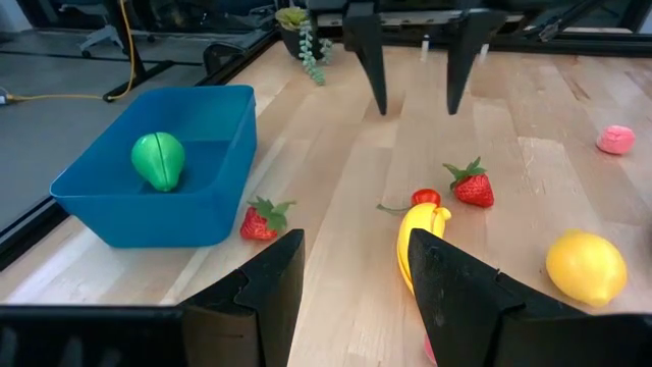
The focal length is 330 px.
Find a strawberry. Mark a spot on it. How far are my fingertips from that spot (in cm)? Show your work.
Where the fingertips would meet: pixel (359, 244), depth ≈ 11.0 cm
Strawberry: pixel (470, 187), depth ≈ 29.5 cm
Forward = object depth - fingertip depth = 29.5 - 11.0 = 18.5 cm
Right of the fingertips ≈ 11.6 cm
Down from the fingertips ≈ -1.9 cm
Total distance = √(forward² + right² + down²) = √(18.5² + 11.6² + (-1.9)²) = 21.9 cm
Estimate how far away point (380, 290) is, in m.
0.238
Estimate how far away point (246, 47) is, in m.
0.611
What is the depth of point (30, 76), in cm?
281.2
